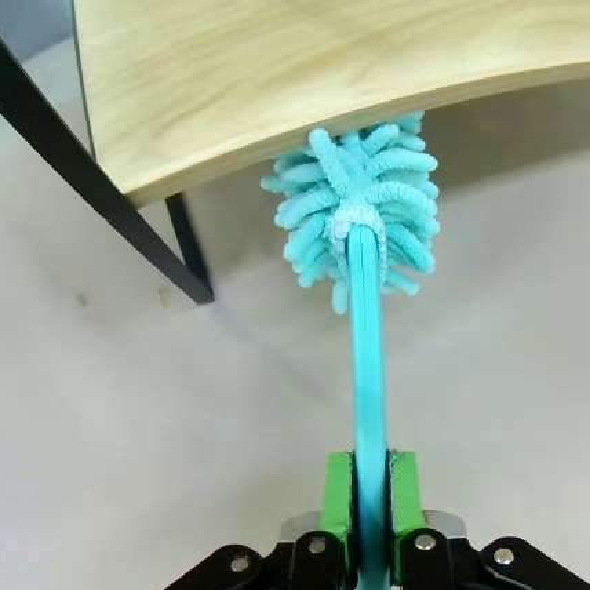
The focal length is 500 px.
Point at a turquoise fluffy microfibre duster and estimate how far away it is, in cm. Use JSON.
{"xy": [367, 175], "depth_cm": 16.7}
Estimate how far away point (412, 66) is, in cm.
16.4
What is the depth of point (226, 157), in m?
0.159
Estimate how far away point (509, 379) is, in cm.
31.7
